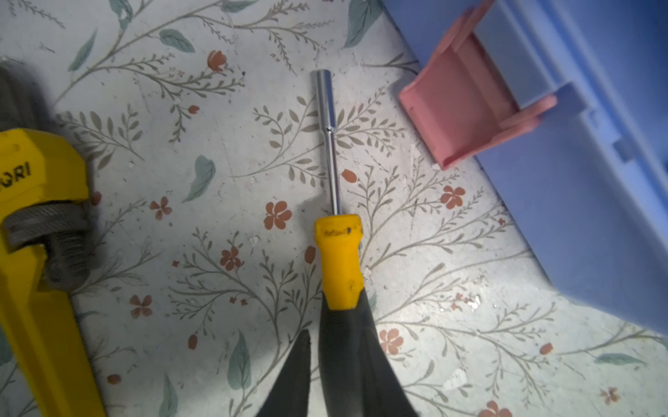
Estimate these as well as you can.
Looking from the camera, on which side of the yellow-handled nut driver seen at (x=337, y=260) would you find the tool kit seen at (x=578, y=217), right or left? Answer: Right.
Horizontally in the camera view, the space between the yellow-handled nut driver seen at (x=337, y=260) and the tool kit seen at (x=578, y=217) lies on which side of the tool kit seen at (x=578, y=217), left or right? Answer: Left.
